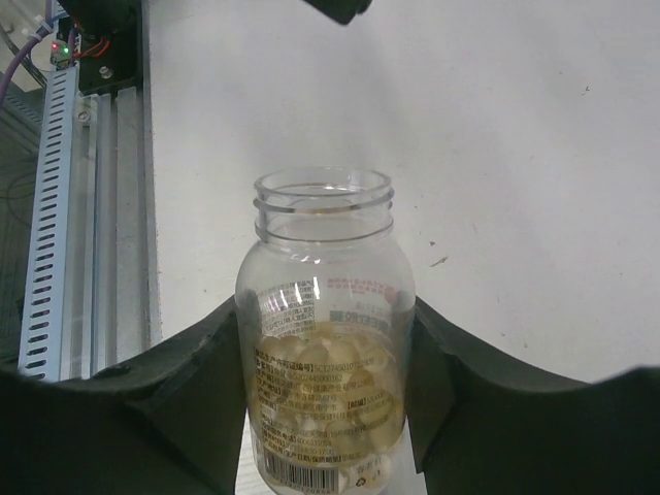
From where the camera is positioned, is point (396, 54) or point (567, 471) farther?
point (396, 54)

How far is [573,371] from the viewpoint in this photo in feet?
0.91

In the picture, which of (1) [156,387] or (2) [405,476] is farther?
(2) [405,476]

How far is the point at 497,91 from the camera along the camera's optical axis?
14.61 inches

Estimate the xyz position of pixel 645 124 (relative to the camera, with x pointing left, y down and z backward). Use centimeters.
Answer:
(-26.8, -10.8, -33.9)

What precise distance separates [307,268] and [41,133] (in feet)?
1.55

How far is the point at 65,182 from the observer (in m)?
0.40

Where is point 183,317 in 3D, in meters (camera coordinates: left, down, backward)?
(0.122, 0.055, -0.328)

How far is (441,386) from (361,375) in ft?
0.07

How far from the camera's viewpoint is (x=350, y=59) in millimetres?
409

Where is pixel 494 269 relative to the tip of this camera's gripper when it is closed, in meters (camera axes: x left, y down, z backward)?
(-0.127, -0.003, -0.160)

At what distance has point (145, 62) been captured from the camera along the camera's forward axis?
447 millimetres

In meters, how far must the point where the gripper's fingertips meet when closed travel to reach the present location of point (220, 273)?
0.21

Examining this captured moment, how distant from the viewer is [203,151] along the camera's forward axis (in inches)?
15.31

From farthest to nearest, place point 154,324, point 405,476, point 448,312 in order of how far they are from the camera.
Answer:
point 154,324 → point 448,312 → point 405,476

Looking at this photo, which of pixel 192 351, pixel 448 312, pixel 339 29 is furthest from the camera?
pixel 339 29

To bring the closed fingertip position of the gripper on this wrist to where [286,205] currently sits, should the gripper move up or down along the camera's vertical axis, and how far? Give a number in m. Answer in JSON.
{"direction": "up", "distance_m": 0.028}

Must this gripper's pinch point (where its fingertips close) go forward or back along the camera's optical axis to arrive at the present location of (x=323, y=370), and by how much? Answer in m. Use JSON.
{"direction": "back", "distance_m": 0.048}

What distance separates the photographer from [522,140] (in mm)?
348

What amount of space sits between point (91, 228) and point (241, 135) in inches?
6.60

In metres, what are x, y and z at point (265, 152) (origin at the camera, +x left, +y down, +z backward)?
(0.062, -0.093, -0.379)

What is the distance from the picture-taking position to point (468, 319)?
29.9 cm

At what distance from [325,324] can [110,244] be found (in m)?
0.34

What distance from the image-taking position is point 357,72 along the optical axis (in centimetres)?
40.1

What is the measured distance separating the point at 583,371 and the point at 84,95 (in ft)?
1.78

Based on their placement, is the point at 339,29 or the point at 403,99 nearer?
the point at 403,99

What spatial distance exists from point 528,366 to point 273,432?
0.226 feet
